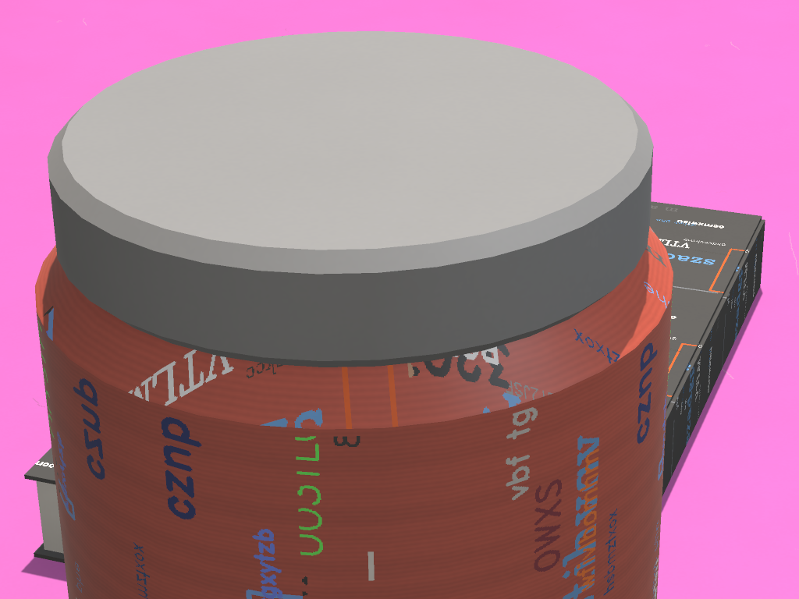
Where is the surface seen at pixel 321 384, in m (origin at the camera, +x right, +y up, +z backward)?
(-0.009, -0.010, -0.226)

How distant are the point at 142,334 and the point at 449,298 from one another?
0.126ft

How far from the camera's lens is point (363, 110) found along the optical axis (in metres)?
0.26

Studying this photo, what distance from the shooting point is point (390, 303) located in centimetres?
22.2

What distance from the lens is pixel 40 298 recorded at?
0.25m

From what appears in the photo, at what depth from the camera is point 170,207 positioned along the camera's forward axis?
0.23 m

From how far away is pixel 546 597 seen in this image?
244 mm

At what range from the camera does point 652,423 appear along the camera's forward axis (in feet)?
0.83

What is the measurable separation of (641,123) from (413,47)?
4.0cm

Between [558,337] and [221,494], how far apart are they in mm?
44

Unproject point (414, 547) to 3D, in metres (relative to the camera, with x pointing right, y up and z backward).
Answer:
(0.002, -0.029, -0.233)

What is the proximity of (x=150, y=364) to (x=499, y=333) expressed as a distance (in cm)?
4.1

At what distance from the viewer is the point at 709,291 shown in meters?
0.50

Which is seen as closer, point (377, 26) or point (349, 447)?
point (349, 447)

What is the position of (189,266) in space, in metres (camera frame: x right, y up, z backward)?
(-0.024, 0.004, -0.224)

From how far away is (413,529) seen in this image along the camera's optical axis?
23.2 centimetres

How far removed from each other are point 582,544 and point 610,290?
3.2 centimetres

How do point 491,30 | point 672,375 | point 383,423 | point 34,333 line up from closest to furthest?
point 383,423 < point 672,375 < point 34,333 < point 491,30

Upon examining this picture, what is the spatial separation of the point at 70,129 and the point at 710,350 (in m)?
0.26

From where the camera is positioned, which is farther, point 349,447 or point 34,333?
point 34,333

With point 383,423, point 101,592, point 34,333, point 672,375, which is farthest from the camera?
point 34,333

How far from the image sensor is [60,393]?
0.812ft
